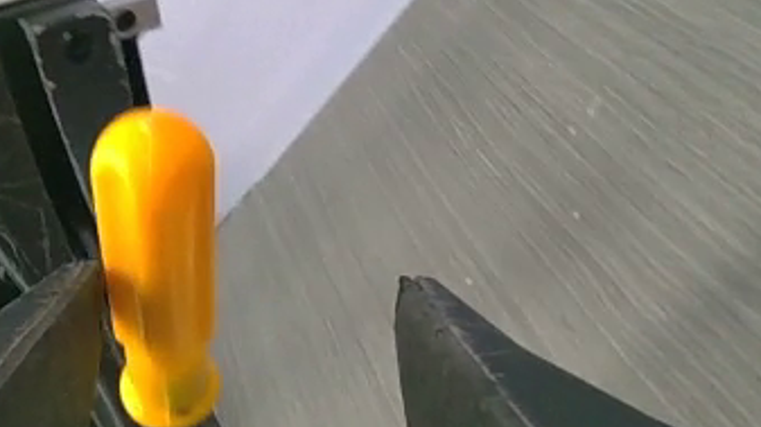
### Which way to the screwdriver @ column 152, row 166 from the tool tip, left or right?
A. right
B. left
B

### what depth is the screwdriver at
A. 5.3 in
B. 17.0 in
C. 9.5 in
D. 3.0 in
A

